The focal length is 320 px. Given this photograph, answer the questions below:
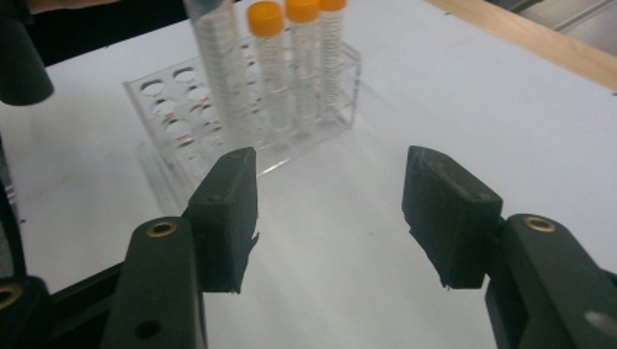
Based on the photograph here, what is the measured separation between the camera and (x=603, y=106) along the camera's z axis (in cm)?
29.1

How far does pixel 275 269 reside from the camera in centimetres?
21.1

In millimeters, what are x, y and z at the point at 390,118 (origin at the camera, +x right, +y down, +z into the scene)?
(76, -52, 292)

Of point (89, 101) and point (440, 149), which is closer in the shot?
point (440, 149)

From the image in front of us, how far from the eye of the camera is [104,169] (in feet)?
0.879

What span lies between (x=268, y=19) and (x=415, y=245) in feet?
0.561

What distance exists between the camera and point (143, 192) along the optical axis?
25.2 centimetres

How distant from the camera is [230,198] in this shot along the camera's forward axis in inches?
3.03

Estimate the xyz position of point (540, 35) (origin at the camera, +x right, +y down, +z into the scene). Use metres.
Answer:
(0.294, -0.176, 0.397)

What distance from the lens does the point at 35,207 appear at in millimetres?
248

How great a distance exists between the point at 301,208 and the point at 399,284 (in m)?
0.085

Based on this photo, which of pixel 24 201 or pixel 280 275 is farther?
pixel 24 201

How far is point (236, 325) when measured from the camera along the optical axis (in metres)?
0.192

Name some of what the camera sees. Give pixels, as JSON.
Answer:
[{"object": "clear rack", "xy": [240, 131]}]

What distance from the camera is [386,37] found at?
37.1 centimetres

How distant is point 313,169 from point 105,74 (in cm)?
26.6

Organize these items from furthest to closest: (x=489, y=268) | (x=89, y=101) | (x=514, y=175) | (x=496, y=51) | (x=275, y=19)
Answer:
(x=496, y=51) > (x=89, y=101) > (x=514, y=175) > (x=275, y=19) > (x=489, y=268)

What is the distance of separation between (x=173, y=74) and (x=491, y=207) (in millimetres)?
227
